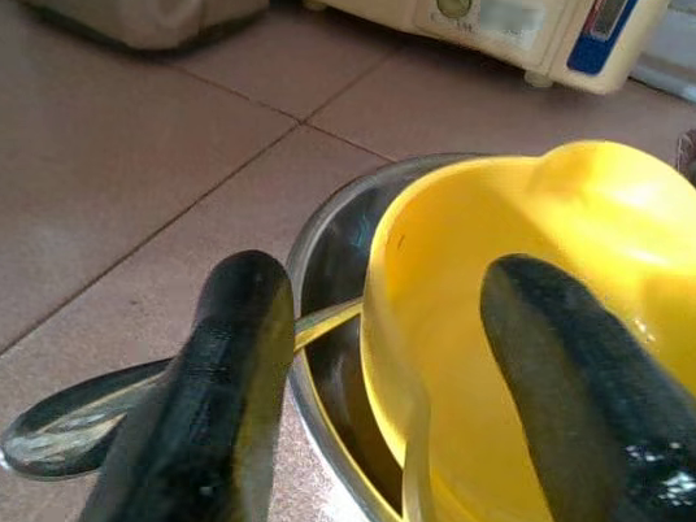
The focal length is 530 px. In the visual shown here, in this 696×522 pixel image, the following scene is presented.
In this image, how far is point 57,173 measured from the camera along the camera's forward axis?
0.681 feet

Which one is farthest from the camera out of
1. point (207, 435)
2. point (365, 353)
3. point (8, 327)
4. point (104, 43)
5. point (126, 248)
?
point (104, 43)

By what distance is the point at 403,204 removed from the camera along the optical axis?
13.7 centimetres

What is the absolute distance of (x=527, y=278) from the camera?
94 mm

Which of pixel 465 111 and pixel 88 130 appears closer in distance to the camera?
pixel 88 130

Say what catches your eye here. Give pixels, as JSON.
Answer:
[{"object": "spoon", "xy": [83, 421]}]

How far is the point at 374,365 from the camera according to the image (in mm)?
119

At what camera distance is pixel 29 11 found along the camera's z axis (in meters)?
0.288

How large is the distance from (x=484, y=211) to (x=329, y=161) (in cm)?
10.1

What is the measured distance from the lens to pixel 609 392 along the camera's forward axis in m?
0.063

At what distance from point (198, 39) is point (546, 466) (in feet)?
0.919

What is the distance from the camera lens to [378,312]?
116 millimetres

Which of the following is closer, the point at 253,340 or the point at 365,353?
the point at 253,340

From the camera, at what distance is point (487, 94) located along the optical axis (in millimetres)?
310

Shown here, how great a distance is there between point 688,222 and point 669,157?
175 millimetres

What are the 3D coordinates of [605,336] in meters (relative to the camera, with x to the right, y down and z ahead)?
(0.036, 0.010, 0.071)

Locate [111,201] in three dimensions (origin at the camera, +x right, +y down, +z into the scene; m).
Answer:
(-0.091, -0.023, 0.202)

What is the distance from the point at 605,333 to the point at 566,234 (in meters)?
0.104
